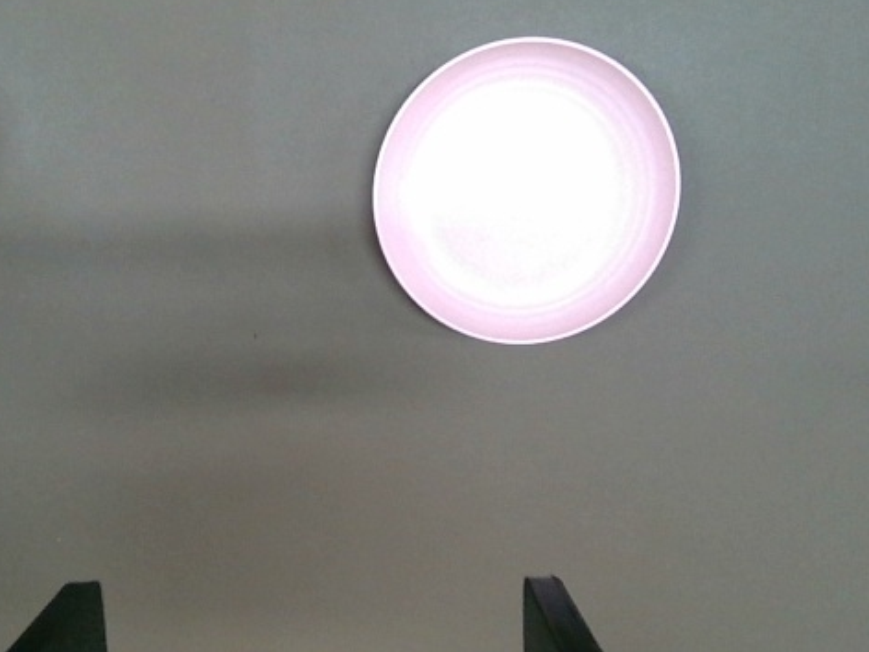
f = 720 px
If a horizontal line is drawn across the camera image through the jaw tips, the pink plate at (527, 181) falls above it.
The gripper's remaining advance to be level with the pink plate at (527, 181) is 32.7cm.
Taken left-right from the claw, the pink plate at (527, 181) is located 12.5cm right.
